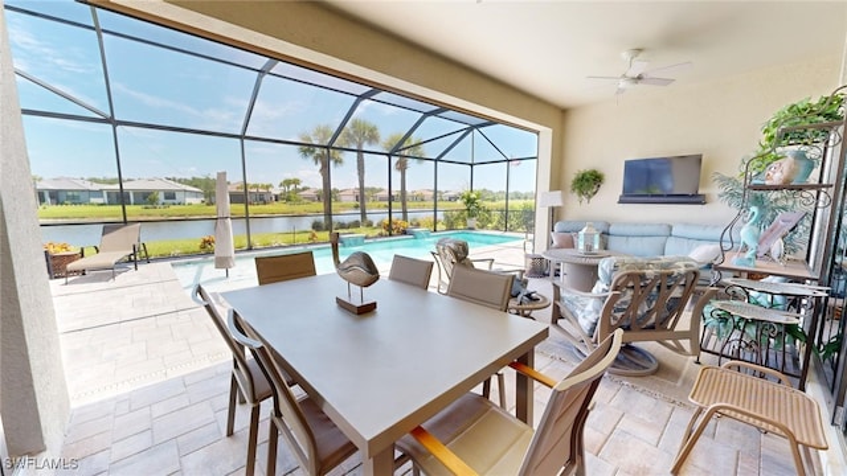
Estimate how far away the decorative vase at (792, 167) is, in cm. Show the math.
Edges: (767, 167), (813, 167)
True span ≈ 30.2 cm
Apparent span = 813 - 767 = 46 px
Focal length ≈ 310 px
Depth = focal length * true span / apparent span = 310 * 30.2 / 46 = 203.5 cm
